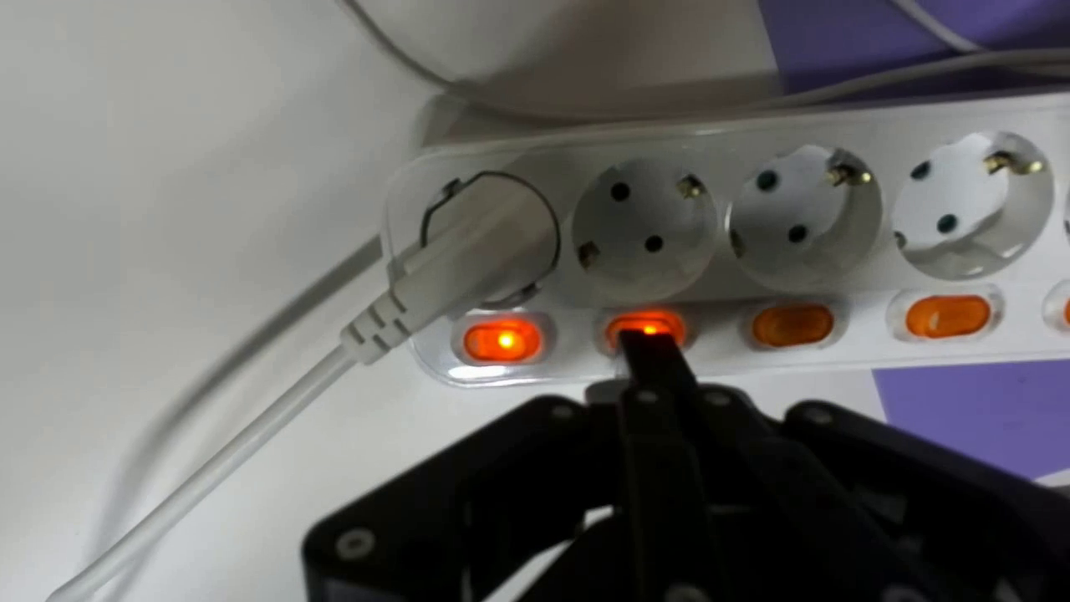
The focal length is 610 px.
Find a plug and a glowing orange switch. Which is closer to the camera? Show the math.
Plug: pixel (480, 247), depth ≈ 15.5 cm
Glowing orange switch: pixel (647, 318), depth ≈ 17.8 cm
Compare the depths: 15.5 < 17.8
Closer: plug
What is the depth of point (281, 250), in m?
0.217
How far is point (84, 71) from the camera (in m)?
0.200
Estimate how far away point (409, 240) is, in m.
0.173
